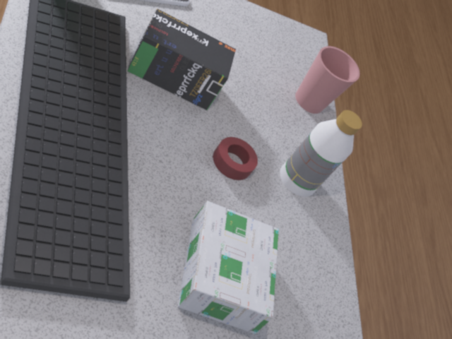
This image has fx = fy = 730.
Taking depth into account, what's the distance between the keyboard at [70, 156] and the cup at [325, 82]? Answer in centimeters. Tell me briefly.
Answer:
~40.1 cm
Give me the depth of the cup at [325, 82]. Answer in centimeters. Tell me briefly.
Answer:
Depth: 104.6 cm.
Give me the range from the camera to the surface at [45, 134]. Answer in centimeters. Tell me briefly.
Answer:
Somewhere near 82.7 cm.
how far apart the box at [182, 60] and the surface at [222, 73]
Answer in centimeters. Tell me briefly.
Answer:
approx 5.5 cm
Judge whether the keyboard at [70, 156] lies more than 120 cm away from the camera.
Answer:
no
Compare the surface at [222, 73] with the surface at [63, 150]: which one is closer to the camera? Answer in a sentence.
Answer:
I'd say the surface at [63, 150].
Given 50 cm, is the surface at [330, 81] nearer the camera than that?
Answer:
no
